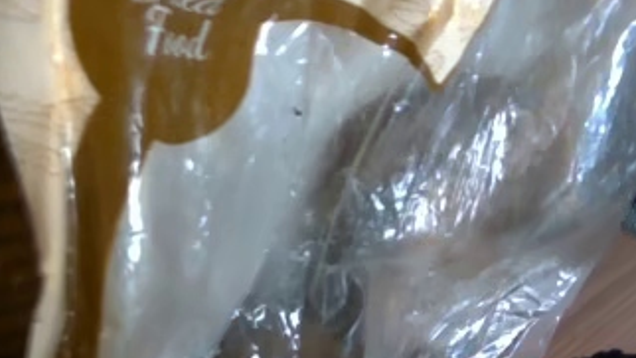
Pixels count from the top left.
Query: Distance of point <46, 22> from the lens? (in mm)
Result: 63 millimetres
Query: closer one? point <571, 309> / point <459, 88>
Result: point <459, 88>
Query: Is the distance from the camera to point <447, 341> greater than the distance to point <192, 240>? Answer yes or no.
Result: yes
Query: If you measured straight from point <459, 88> to point <192, 240> with a ruler, what would you get? (in mm)
Result: 49 millimetres
Query: How far does the camera sit from point <226, 258>? (in mm)
Result: 85 millimetres
